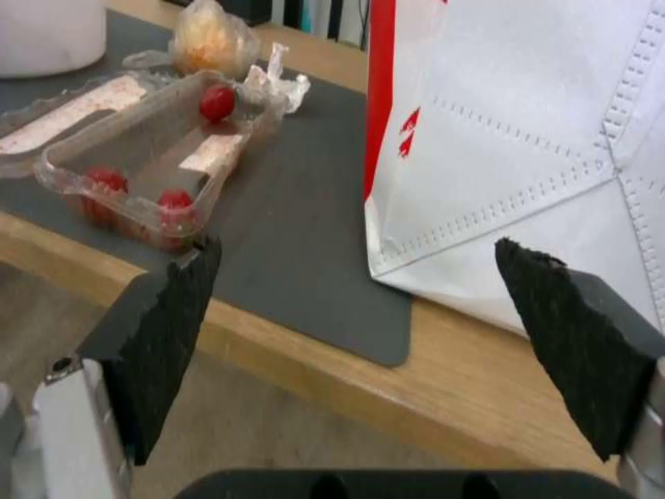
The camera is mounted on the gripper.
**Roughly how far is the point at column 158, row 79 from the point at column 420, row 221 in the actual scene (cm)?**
32.0 cm

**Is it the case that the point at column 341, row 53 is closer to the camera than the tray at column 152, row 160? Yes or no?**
no

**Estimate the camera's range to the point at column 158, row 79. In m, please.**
I'd estimate 0.369 m.

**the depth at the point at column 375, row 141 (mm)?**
Roughly 236 mm from the viewpoint.

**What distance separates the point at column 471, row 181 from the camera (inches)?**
Looks like 7.5 in.

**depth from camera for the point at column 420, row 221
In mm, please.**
Somewhere near 211 mm.

